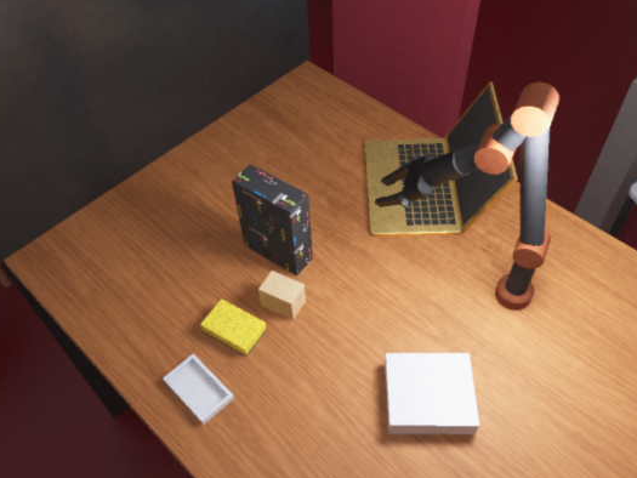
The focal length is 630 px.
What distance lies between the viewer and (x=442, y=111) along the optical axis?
2.830m

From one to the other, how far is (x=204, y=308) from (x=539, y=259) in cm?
67.8

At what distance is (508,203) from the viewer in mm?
1497

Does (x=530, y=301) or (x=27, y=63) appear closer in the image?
(x=27, y=63)

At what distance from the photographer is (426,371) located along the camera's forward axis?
1.191 metres

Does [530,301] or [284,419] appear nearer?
[284,419]

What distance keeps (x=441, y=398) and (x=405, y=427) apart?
0.085 m

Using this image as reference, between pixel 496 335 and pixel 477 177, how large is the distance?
1.187 feet

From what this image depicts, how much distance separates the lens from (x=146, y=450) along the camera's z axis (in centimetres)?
208.6

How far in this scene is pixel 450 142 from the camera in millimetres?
1585

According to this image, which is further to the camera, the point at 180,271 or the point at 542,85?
the point at 180,271

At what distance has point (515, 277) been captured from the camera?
4.129 ft

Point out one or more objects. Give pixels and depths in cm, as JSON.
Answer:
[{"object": "sponge", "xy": [233, 328], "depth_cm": 127.6}, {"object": "box", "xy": [282, 295], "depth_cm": 128.2}, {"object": "laptop", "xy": [447, 199], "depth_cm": 149.4}]

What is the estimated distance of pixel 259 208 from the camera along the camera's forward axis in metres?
1.282

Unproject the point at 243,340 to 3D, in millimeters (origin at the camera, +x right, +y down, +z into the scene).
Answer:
(-151, 203, 1258)

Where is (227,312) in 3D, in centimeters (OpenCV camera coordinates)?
(-18.8, 15.2, 130.0)

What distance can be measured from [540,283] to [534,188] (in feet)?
1.162

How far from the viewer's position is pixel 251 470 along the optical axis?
3.692 feet
